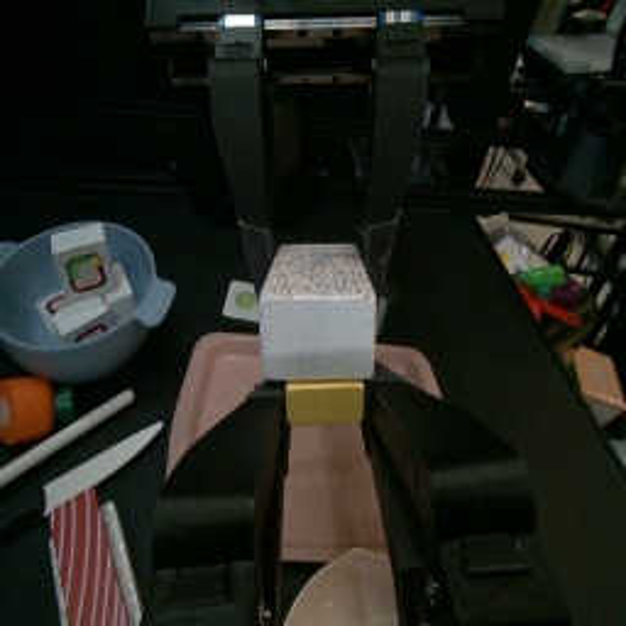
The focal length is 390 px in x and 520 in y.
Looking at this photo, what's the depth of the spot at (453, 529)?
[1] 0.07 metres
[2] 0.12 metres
[1]
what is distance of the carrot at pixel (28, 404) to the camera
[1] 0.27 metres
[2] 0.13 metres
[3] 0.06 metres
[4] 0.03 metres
[1]
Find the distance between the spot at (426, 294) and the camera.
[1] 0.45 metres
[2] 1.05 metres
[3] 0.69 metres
[1]
